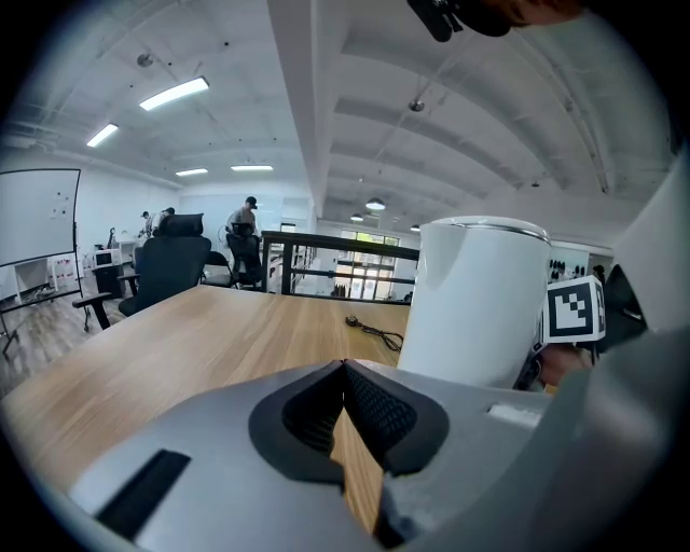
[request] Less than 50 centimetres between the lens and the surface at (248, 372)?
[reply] yes
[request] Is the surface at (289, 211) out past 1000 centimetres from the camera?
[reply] no
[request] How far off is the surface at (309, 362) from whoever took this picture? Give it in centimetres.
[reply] The camera is 30.0 centimetres from the surface at (309, 362).
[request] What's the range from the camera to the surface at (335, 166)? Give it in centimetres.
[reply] Maybe 456.9 centimetres.
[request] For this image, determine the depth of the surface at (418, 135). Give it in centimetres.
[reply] Estimated at 272.9 centimetres.
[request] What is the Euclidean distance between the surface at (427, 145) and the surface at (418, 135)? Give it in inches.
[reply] ~19.4 inches
